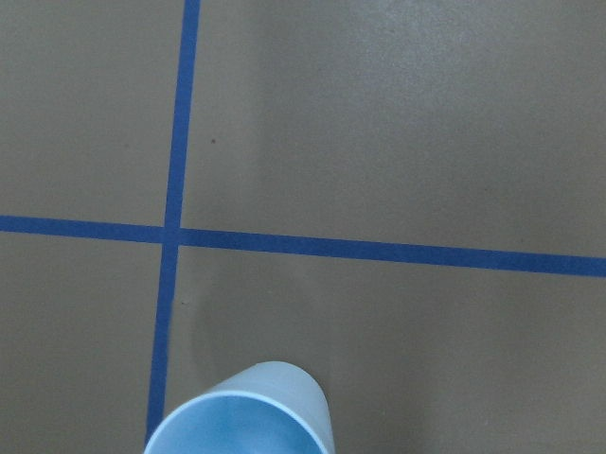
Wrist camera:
Is the spot at pixel 476,148 at less than 30 cm from the camera? Return a boolean.

True

Give me the range from the camera to the spot at pixel 311,165. [cm] Roughly is fine.

25

What's the camera's distance to the spot at pixel 508,17? [cm] Roughly is fine.

24

